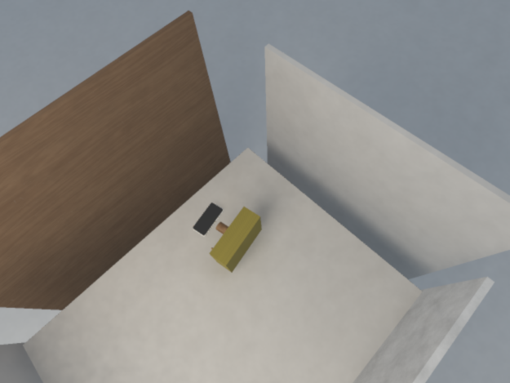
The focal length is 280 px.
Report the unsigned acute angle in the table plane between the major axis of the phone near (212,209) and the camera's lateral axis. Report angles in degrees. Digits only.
57

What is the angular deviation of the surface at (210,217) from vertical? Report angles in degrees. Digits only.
90

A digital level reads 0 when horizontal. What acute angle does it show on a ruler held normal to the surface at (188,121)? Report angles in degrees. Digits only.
0

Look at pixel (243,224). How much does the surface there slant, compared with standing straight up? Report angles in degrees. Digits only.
90

